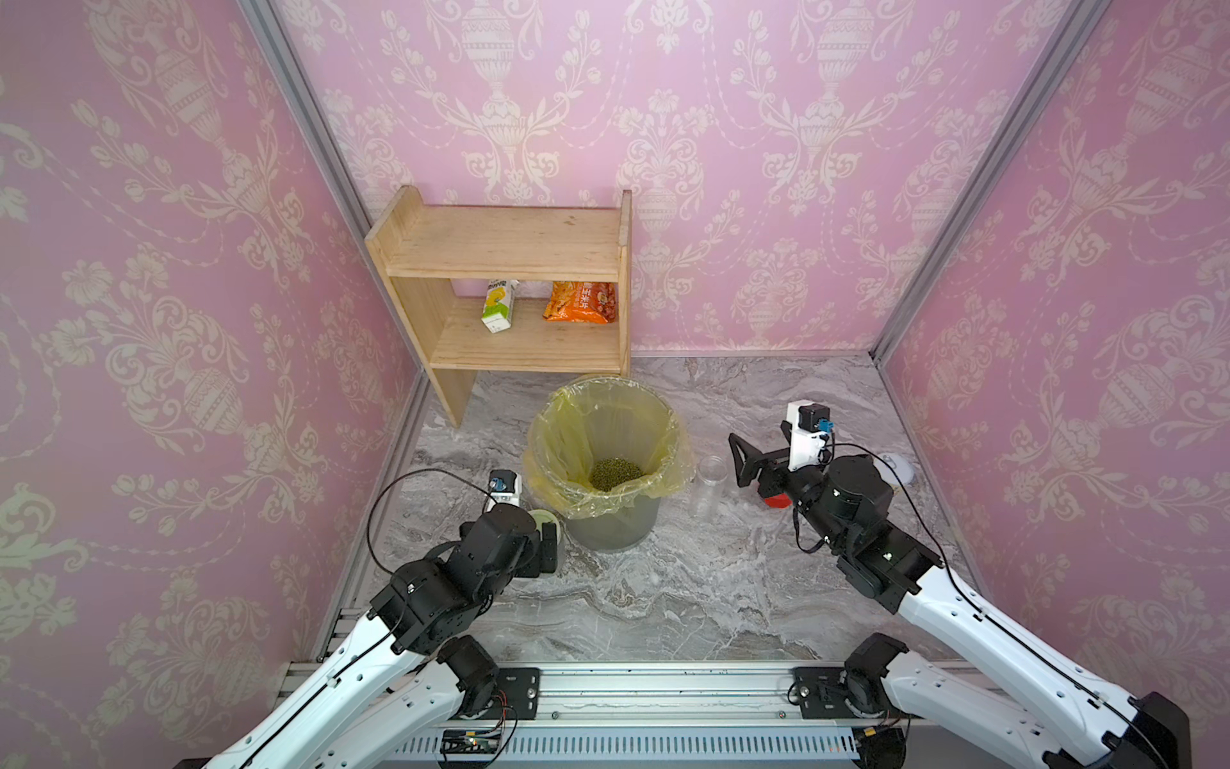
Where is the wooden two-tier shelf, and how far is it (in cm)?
(446, 332), 97.9 cm
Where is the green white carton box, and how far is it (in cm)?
(497, 314), 94.2 cm
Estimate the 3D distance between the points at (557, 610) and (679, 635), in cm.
21.6
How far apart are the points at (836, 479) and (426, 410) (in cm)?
92.8
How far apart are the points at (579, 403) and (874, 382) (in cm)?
78.3
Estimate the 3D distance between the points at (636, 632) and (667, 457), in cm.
32.8
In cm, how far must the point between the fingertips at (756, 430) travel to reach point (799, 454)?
11.0
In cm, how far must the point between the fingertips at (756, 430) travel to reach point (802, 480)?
12.3
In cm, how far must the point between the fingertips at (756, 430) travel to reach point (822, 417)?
14.2
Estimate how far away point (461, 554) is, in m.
0.532
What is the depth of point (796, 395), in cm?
114.9
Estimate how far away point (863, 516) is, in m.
0.538
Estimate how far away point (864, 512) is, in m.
0.534
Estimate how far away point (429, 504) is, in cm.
96.7
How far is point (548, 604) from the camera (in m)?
0.848
